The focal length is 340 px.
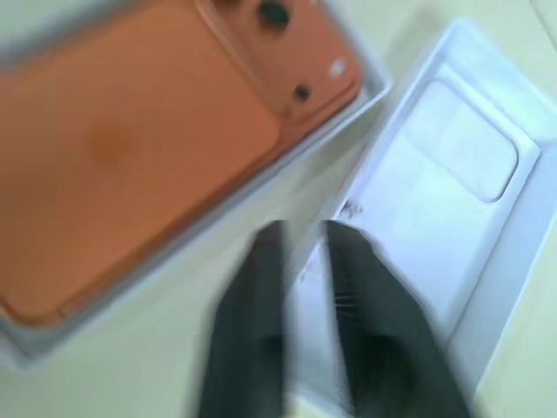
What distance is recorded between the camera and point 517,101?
0.741 feet

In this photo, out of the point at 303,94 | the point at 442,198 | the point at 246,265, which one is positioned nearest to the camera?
the point at 246,265

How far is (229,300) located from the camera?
7.1 centimetres

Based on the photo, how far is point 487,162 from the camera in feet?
0.76

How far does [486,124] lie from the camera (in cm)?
23.4

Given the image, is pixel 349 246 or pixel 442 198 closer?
pixel 349 246

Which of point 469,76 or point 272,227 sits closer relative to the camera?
point 272,227

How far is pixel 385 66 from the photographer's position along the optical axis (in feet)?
0.69

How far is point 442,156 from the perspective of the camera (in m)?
0.22

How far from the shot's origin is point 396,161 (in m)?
0.21

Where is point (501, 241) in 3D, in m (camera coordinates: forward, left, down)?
(0.227, -0.152, 0.022)

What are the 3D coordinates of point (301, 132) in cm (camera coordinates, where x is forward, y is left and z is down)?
(16.9, -1.4, -3.7)

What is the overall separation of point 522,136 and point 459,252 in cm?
10.1

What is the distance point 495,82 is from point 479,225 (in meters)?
0.10

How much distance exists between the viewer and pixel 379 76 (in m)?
0.21

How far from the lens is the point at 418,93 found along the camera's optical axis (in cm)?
21.7

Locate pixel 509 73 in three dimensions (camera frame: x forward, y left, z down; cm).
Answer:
(21.5, -14.9, -8.6)

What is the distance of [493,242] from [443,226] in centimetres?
4.2

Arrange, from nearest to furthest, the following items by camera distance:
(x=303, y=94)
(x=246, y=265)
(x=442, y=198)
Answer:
(x=246, y=265)
(x=303, y=94)
(x=442, y=198)

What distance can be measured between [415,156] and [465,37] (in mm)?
79

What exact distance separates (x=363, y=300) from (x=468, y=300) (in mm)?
190

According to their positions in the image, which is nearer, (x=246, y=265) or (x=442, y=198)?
(x=246, y=265)

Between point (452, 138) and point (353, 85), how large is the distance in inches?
3.55
